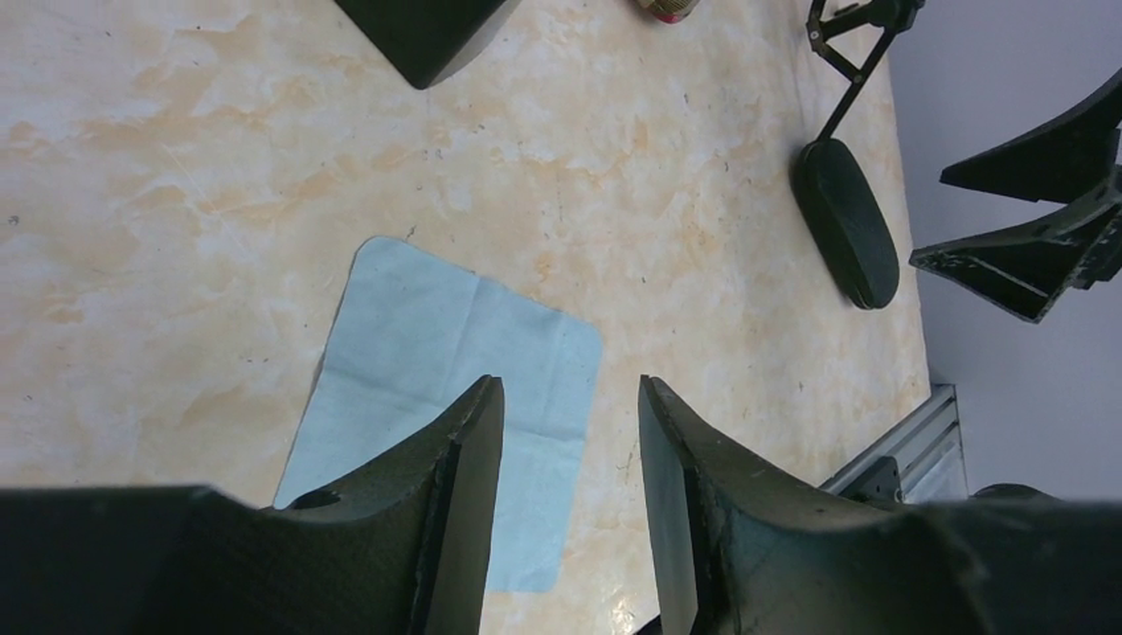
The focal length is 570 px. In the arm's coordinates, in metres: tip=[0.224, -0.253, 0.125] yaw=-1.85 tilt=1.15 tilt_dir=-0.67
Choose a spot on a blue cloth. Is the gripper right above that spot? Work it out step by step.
Blue cloth: at (438, 357)
Where the gripper would land: (390, 392)
Offset right in the image ≈ 0.021 m
Offset up in the image ≈ 0.015 m
Image right, in the arm's axes = (cos(yaw), sin(yaw)) = (cos(-1.85), sin(-1.85)) = (-0.276, -0.961)
Image up, in the arm's axes = (-sin(yaw), cos(yaw)) = (0.961, -0.276)
Move = offset right × image right + offset up × image up = 0.021 × (-0.276, -0.961) + 0.015 × (0.961, -0.276) = (0.009, -0.024) m
New position = tip + move = (0.224, -0.253) + (0.009, -0.024) = (0.233, -0.277) m
Distance to move = √(0.009² + (-0.024)²) = 0.026 m
Lined up (within 0.02 m)? 0.026 ≥ 0.02, so no
